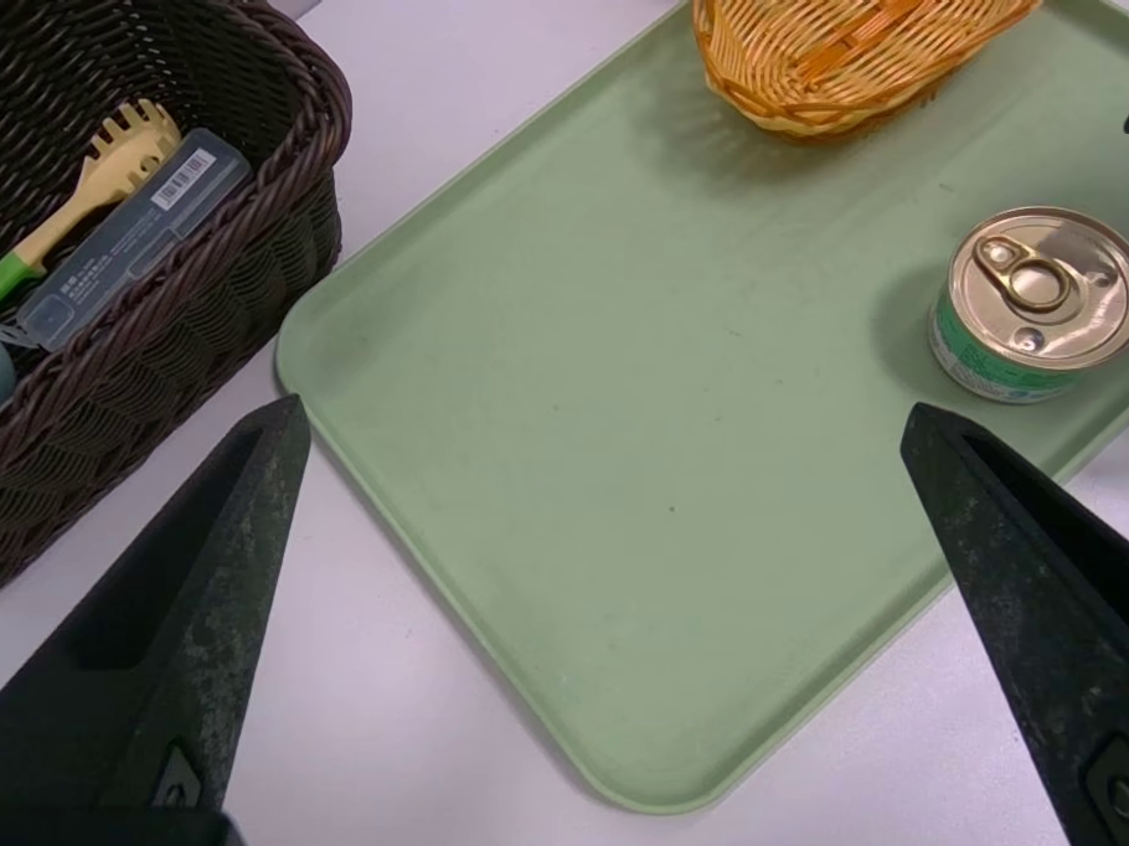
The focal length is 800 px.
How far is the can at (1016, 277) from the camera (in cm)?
28.6
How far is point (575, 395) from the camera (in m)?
0.336
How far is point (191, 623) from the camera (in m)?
0.079
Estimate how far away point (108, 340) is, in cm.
26.4
